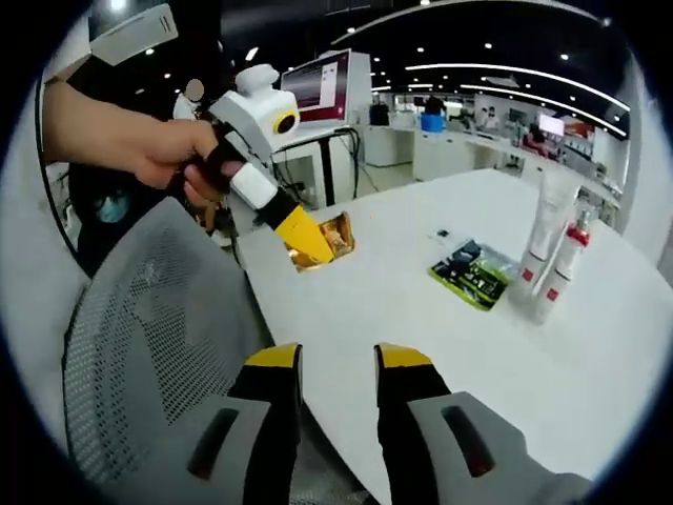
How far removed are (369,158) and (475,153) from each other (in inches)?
72.39

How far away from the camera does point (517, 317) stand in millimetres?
222

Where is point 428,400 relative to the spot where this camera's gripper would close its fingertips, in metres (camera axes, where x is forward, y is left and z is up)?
(-0.069, -0.019, 0.004)

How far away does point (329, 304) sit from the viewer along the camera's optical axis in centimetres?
28.8

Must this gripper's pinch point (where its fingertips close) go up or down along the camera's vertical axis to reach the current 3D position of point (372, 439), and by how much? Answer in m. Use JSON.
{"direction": "down", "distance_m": 0.114}

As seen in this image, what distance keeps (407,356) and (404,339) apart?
157 mm

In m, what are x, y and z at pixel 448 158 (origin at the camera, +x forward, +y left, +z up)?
(2.348, -1.355, 1.119)

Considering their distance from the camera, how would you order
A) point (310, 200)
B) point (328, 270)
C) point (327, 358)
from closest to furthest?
point (327, 358) < point (328, 270) < point (310, 200)

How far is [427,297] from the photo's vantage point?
284 millimetres

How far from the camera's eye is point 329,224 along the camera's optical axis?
6.99 inches

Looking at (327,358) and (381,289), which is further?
(381,289)

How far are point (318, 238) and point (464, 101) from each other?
597.4 centimetres

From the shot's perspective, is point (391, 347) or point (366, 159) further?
point (366, 159)

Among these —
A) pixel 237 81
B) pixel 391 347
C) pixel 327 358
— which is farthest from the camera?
pixel 327 358

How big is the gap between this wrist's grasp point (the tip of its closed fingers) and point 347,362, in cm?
11.0

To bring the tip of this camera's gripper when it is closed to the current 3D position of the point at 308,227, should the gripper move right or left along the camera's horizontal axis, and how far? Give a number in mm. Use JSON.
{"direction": "left", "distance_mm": 33}

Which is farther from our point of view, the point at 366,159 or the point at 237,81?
the point at 366,159

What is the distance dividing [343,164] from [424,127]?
1472 millimetres

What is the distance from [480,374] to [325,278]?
0.250 meters

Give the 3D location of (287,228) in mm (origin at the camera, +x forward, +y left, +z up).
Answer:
(157, 37, 15)

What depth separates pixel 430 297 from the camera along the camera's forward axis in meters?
0.284

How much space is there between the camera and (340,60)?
0.457 metres

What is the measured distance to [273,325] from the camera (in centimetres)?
26.1

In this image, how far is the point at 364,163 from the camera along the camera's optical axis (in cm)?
369.2

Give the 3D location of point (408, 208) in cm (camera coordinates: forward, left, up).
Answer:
(51.7, -17.0, 9.8)

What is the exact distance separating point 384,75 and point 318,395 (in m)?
5.940

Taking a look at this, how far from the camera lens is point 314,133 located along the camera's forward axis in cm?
49.1
